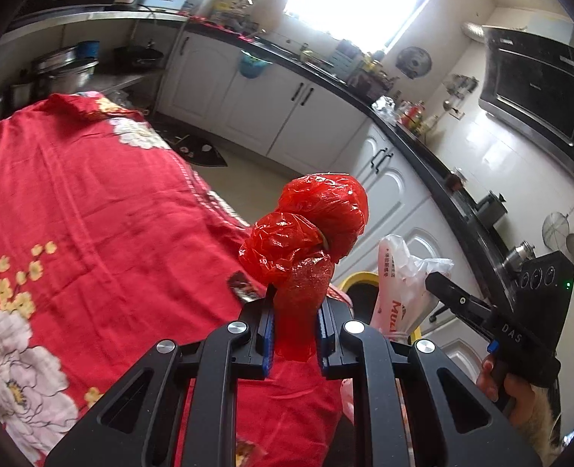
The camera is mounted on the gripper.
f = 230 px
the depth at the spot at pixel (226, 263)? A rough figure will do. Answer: 0.28 m
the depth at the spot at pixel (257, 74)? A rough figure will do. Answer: 1.06 m
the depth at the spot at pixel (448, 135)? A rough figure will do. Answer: 1.24 m
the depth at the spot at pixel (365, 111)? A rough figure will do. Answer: 1.21 m
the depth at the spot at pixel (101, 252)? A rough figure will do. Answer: 0.19 m
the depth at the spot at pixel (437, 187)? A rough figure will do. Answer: 0.60 m
